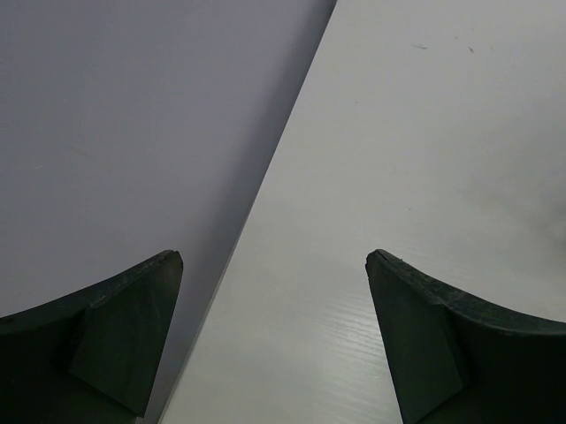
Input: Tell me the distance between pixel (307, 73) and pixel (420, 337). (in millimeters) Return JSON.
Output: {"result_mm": 401}
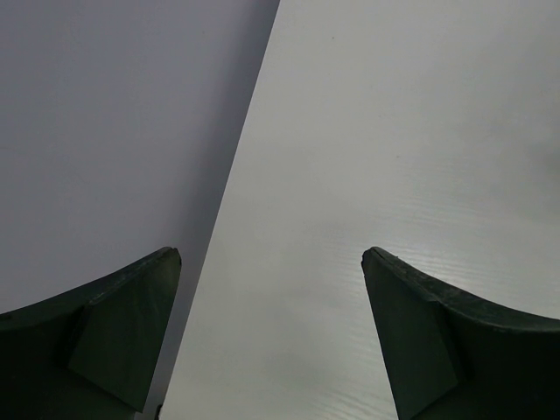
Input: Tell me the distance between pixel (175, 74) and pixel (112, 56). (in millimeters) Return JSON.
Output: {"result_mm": 61}
